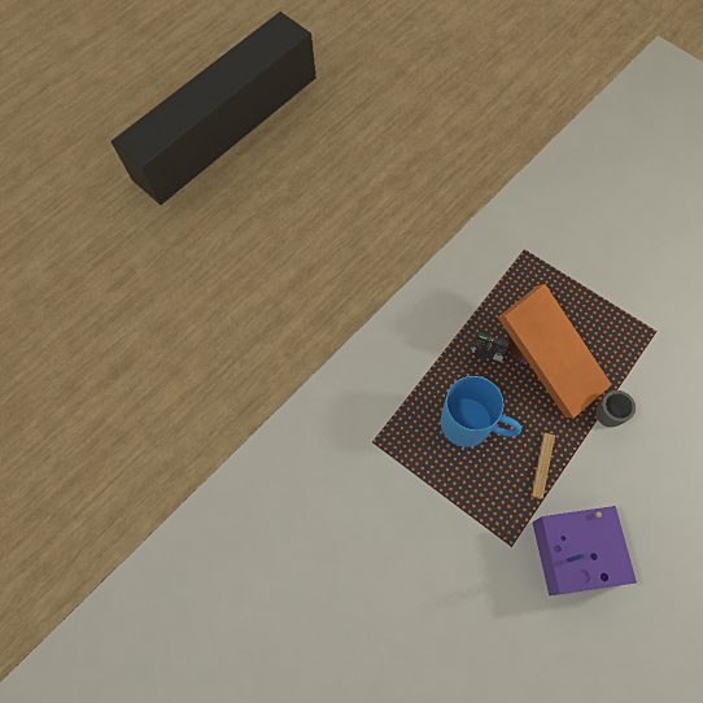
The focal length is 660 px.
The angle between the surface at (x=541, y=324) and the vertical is 64°.
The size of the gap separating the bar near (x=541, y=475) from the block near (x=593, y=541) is 1.2 inches.
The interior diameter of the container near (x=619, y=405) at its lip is 1.5 inches.
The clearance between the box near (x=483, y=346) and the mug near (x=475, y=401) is 2.8 inches.
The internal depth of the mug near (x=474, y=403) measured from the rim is 3.7 inches.
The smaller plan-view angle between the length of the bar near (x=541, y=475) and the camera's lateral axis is 73°.
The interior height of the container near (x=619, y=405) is 1.6 inches.
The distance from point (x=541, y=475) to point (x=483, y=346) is 8.3 inches.
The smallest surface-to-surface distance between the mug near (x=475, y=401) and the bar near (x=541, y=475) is 2.0 inches.
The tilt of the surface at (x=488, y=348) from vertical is 0°.
